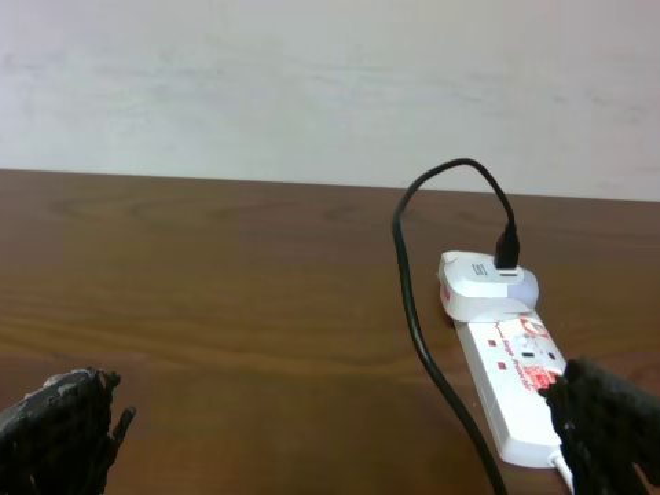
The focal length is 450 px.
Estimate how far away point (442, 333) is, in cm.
36.5
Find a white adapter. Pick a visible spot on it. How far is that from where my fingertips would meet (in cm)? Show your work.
Where the fingertips would meet: pixel (322, 409), depth ≈ 9.5 cm
White adapter: pixel (487, 294), depth ≈ 33.1 cm
Forward = object depth − fingertip depth = 33.1 − 9.5 = 23.6 cm
Right of the fingertips ≈ 12.2 cm
Down from the fingertips ≈ 0.2 cm
Straight-line distance = √(forward² + right² + down²) = √(23.6² + 12.2² + 0.2²) = 26.6 cm
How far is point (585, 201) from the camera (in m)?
0.61
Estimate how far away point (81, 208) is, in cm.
53.8
